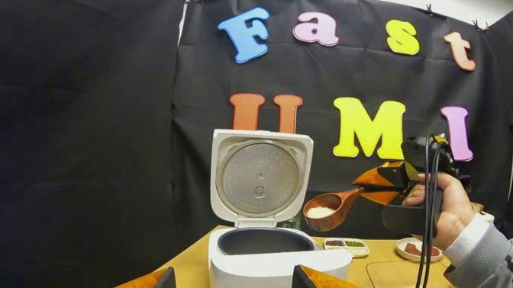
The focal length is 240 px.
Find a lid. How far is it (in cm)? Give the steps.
Location: (262, 158)
Edges: (211, 176), (307, 181)
Apparent span = √((307 - 211)² + (181 - 176)²) = 96 px
Real span ≈ 22.1 cm
Distance = focal length × real span / apparent span = 240 × 22.1 / 96 = 55.2 cm
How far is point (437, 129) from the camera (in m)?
0.915
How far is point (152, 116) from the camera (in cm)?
100.1
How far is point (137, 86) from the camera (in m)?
0.921
